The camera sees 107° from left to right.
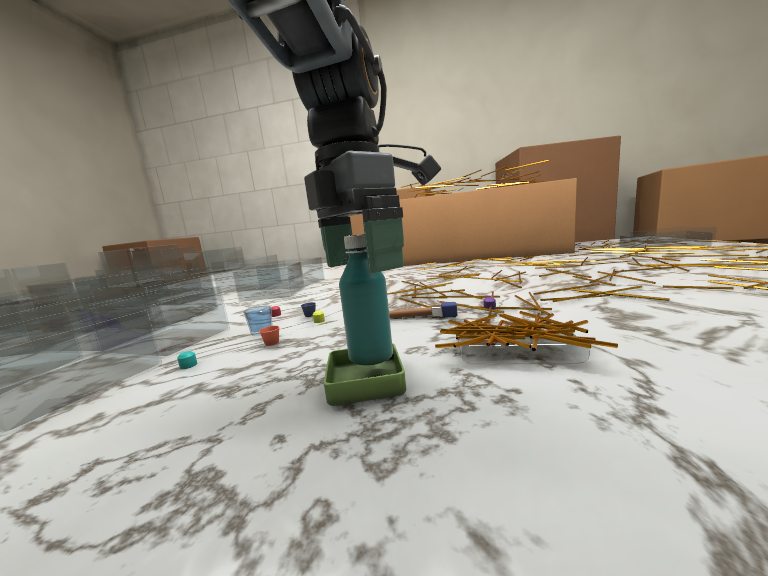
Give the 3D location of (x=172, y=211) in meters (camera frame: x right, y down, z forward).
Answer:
(-1.876, -0.679, 2.539)

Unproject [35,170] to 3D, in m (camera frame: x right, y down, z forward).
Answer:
(-2.199, -0.742, 1.806)

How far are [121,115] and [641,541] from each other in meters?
3.502

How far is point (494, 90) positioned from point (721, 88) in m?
1.293

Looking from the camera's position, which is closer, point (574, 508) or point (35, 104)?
point (574, 508)

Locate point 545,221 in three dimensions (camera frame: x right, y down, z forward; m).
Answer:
(0.673, -0.277, 1.193)

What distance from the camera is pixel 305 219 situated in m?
2.332

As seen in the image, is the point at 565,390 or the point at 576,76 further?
the point at 576,76

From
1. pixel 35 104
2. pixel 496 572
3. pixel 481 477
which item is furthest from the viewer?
pixel 35 104

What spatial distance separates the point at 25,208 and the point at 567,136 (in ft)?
11.322

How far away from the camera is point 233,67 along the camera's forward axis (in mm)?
2171

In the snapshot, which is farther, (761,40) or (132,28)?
(132,28)

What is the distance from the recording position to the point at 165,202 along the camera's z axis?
2532 millimetres

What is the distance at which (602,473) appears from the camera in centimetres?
20.2

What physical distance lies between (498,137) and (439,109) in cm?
45.3

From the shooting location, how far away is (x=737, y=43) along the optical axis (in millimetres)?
1646

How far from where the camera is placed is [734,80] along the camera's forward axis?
1.684 metres

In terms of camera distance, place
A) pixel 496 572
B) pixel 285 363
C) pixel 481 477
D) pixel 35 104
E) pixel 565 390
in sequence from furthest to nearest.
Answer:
pixel 35 104 → pixel 285 363 → pixel 565 390 → pixel 481 477 → pixel 496 572

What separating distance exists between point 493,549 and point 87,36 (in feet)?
11.857

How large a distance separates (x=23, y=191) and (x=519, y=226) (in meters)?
2.847

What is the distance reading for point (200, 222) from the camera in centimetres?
251.2

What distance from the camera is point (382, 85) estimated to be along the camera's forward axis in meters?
0.288

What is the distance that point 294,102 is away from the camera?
2147 millimetres
